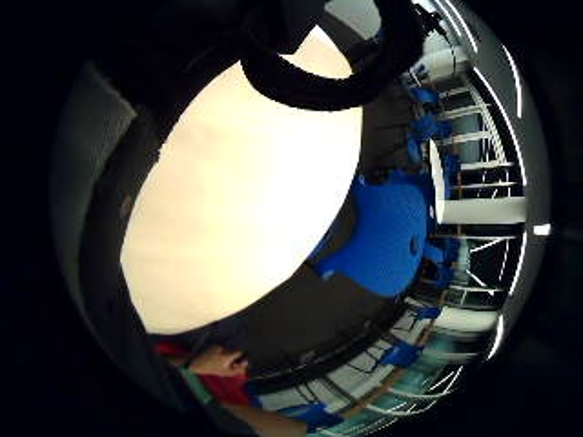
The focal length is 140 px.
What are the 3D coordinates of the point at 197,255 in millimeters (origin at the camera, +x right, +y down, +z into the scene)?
(-137, 64, 160)

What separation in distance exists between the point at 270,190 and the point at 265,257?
0.11 m

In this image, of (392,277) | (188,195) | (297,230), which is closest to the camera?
(188,195)

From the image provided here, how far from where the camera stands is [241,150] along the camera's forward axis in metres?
0.19

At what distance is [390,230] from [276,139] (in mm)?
496

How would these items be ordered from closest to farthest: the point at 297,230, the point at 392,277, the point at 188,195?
the point at 188,195 < the point at 297,230 < the point at 392,277

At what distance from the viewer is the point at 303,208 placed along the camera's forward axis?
241 mm

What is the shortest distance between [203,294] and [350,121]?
1.552ft

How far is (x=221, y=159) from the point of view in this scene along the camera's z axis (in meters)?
0.17

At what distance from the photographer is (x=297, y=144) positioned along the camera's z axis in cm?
23.1

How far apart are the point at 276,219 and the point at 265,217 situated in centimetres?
1.8

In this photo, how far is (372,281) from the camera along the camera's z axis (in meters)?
0.41

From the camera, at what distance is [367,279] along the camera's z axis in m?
0.42

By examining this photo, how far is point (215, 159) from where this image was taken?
169 mm

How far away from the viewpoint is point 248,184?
19.5 cm

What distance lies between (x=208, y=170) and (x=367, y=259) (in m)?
0.54

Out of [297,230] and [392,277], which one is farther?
[392,277]

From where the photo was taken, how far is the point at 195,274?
156 mm

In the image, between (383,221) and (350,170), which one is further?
(383,221)

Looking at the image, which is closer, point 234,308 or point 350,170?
point 234,308

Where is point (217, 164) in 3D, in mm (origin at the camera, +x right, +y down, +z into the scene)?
(-110, -64, 171)

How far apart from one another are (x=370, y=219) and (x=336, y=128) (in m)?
0.40

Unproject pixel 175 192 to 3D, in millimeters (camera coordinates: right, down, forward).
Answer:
(-161, -24, 145)
